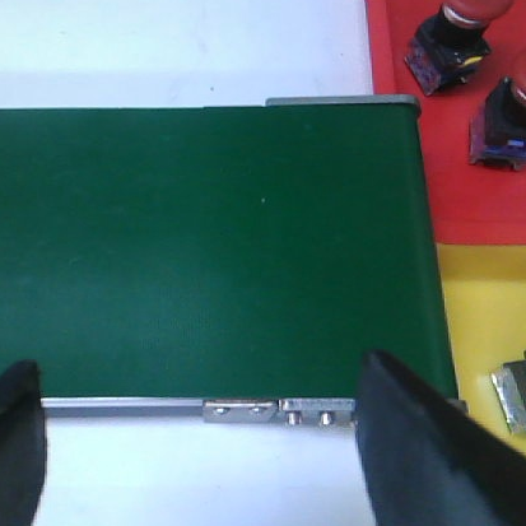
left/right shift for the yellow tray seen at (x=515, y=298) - Right: 6.8 inches
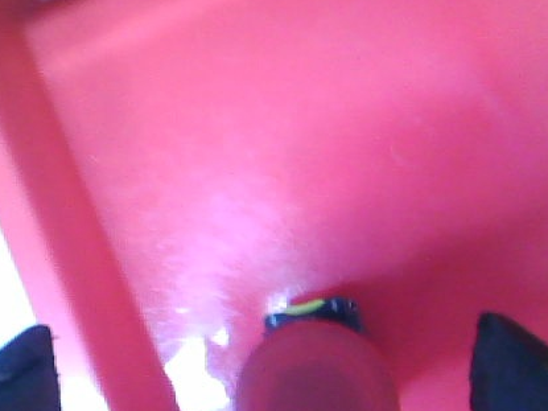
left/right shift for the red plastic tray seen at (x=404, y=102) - Right: 1.8 inches
